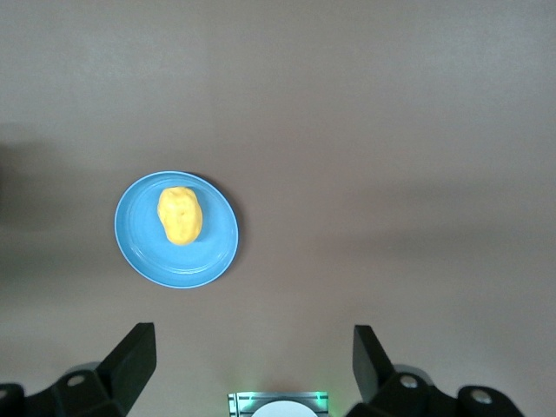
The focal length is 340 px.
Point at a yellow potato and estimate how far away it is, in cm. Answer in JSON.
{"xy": [180, 216], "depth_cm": 49.3}
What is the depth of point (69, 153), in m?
0.525
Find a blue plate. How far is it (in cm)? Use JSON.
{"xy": [213, 252], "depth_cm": 55.9}
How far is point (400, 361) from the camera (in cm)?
61.4
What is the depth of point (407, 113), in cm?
49.5
